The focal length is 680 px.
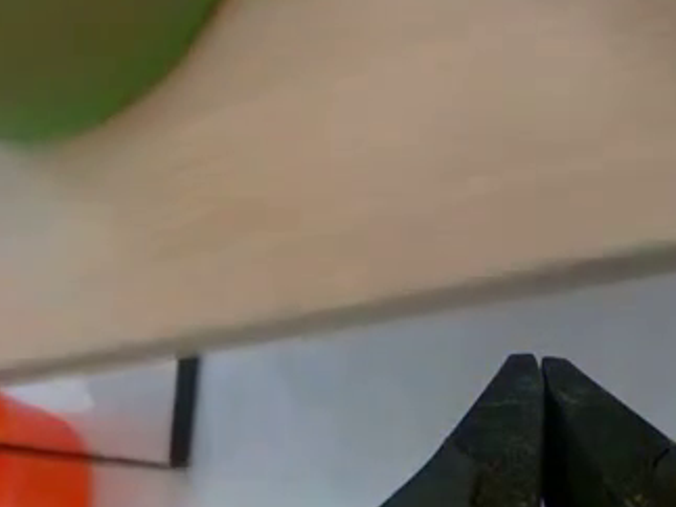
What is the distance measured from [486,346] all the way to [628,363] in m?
0.055

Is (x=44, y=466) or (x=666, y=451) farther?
(x=44, y=466)

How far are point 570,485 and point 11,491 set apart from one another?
1.133 ft

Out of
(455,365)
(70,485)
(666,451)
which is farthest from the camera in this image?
(70,485)

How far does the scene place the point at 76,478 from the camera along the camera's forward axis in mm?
339

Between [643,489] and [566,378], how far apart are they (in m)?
0.033

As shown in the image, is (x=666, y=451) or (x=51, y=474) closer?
(x=666, y=451)

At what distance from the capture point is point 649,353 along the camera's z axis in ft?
0.728

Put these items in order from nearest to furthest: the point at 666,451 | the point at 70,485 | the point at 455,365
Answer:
the point at 666,451
the point at 455,365
the point at 70,485

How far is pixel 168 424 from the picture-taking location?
0.326 meters

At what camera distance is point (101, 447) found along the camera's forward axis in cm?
34.3

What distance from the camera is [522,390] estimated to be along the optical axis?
86mm

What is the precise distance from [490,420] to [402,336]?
200 mm

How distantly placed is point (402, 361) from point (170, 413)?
0.388ft

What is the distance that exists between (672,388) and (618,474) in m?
0.177

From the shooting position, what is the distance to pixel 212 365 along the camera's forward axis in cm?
32.6

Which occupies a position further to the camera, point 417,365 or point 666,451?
point 417,365

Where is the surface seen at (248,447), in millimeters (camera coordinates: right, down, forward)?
(-37, 83, 299)

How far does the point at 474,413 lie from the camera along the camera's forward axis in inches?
3.17

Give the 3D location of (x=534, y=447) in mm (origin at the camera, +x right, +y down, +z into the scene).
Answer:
(21, 21, 70)

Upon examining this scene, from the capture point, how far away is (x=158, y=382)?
1.111 feet

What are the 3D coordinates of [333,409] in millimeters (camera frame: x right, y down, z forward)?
(-1, 64, 283)

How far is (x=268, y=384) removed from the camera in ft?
1.001
